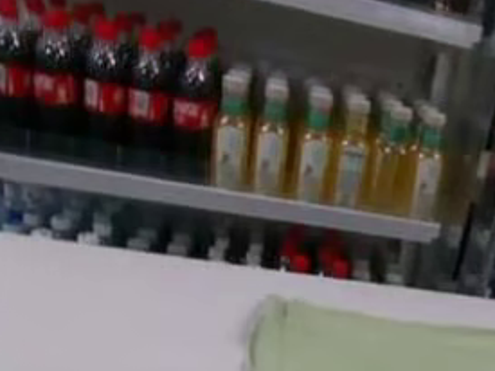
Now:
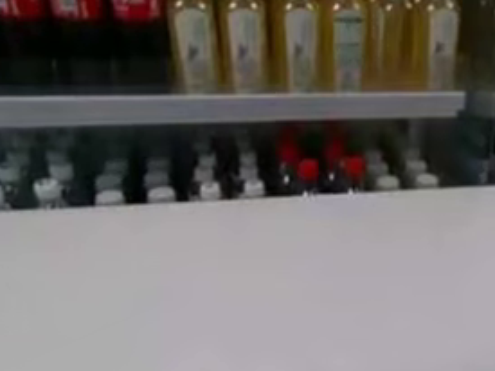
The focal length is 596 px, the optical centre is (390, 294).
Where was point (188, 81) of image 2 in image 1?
[218, 179]
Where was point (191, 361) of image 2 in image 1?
[145, 338]
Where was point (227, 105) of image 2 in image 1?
[246, 202]
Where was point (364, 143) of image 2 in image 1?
[354, 252]
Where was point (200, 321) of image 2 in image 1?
[159, 320]
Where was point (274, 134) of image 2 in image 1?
[282, 232]
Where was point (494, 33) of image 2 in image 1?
[465, 179]
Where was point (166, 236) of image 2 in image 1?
[156, 271]
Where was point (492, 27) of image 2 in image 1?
[464, 175]
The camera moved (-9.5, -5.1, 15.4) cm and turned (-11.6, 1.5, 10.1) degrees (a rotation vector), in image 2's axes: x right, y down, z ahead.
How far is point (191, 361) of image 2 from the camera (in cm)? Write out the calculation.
In image 1: (145, 338)
Lens distortion: small
Without the rotation = (145, 338) rotated by (11.6, -1.5, -10.1) degrees = (128, 262)
Shift in y = 262 - 361 = -99 px
Pixels from centre = 262 - 294 = -32 px
Depth = (focal length * move down - pixels from centre * move ahead) / shift = (596 * (-5.1) - (-32) * 15.4) / (-99) = (-3039.6 - (-492.8)) / (-99) = -2546.8 / (-99) = 25.7 cm
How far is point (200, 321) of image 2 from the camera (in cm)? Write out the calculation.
In image 1: (159, 320)
Lens distortion: small
Without the rotation = (159, 320) rotated by (11.6, -1.5, -10.1) degrees = (137, 241)
Shift in y = 241 - 321 = -80 px
Pixels from centre = 241 - 294 = -53 px
Depth = (focal length * move down - pixels from centre * move ahead) / shift = (596 * (-5.1) - (-53) * 15.4) / (-80) = (-3039.6 - (-816.2)) / (-80) = -2223.4 / (-80) = 27.8 cm
